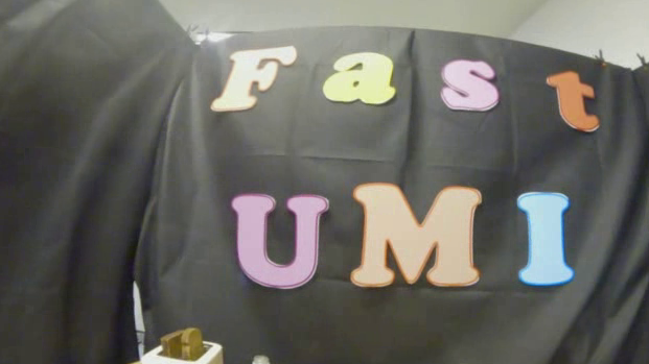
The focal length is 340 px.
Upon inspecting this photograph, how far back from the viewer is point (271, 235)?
100.2 centimetres

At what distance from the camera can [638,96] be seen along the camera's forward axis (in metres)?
0.907

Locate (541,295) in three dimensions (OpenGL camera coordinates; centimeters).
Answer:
(59.9, -34.7, -75.8)

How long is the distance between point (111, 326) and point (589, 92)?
1.954 meters

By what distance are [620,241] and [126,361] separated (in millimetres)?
1692

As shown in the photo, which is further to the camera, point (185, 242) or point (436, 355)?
point (185, 242)

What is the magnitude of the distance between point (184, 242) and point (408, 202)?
730mm

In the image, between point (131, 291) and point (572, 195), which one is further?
point (131, 291)

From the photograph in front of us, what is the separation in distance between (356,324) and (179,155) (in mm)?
891

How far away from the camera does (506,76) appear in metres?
1.073

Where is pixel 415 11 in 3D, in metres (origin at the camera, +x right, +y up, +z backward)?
(0.678, 1.710, -2.516)

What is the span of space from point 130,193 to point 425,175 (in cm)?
97.8

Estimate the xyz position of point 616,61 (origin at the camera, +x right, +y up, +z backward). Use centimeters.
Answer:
(136.8, 80.0, -113.5)

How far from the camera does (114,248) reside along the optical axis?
0.954m

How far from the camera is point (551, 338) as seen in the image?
2.250 ft

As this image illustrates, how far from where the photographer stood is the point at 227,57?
1.343 m

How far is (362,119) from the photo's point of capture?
109.6 centimetres

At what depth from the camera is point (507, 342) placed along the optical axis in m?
0.726

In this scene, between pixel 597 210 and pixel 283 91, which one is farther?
pixel 283 91

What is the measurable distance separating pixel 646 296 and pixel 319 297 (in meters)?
1.053

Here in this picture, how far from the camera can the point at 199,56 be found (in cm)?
135.9
